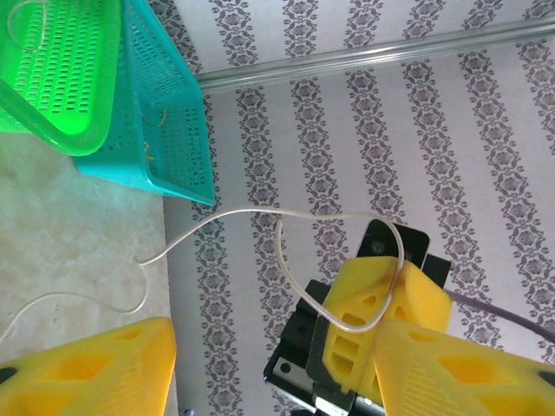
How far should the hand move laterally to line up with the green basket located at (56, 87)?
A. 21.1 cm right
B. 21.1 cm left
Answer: B. 21.1 cm left
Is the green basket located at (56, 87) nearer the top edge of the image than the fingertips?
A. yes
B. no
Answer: A. yes
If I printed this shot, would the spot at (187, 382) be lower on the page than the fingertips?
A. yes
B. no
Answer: A. yes
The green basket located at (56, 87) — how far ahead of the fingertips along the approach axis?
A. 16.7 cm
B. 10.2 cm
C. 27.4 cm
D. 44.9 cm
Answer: C. 27.4 cm
